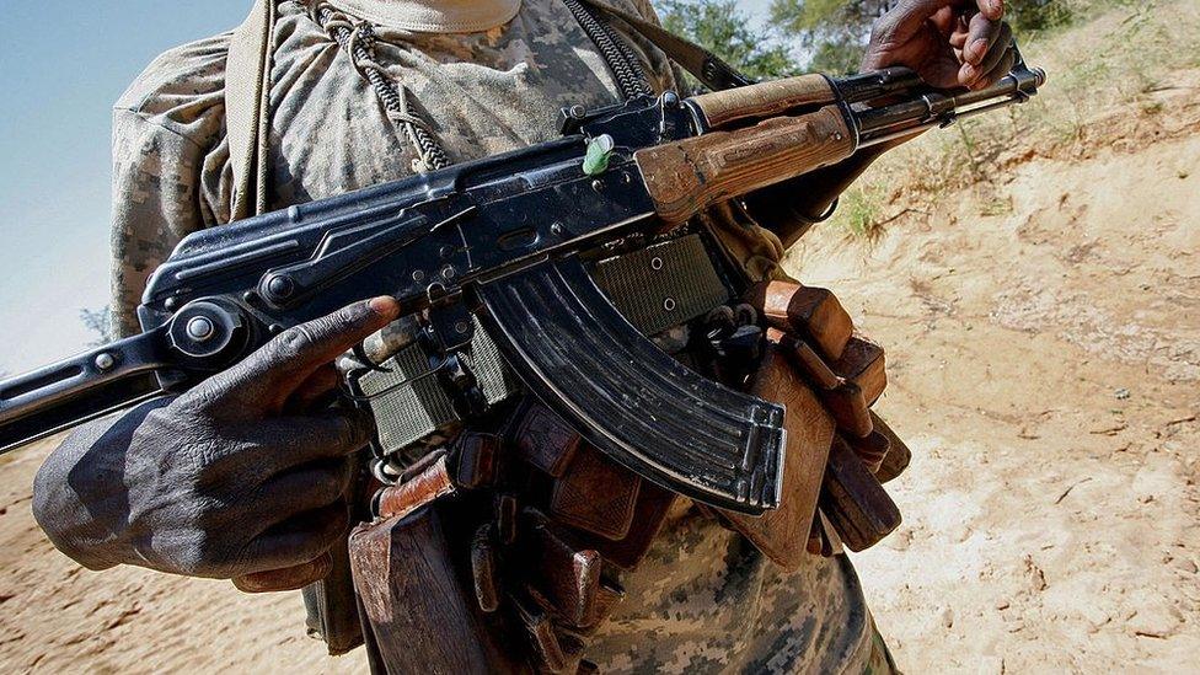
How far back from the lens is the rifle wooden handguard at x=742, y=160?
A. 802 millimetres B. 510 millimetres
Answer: B. 510 millimetres
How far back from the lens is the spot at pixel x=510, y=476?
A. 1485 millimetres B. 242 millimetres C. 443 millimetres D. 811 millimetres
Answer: C. 443 millimetres
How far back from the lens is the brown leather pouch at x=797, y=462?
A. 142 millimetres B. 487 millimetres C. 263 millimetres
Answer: B. 487 millimetres
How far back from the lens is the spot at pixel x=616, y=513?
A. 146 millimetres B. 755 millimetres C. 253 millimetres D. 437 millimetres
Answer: D. 437 millimetres
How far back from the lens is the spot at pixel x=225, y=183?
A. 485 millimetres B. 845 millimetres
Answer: A. 485 millimetres
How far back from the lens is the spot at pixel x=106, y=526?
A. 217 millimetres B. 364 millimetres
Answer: B. 364 millimetres
